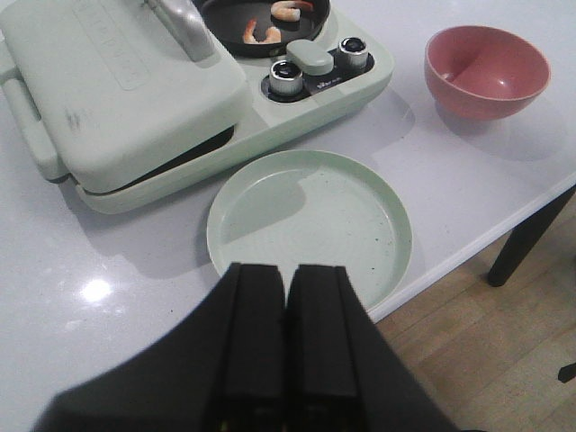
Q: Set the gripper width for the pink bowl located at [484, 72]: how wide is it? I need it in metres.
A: 0.133 metres.
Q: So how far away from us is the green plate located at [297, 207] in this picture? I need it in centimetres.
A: 43.1 centimetres.
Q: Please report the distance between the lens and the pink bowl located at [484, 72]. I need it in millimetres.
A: 551 millimetres.
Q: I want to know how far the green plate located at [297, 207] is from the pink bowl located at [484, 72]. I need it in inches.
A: 12.2 inches.
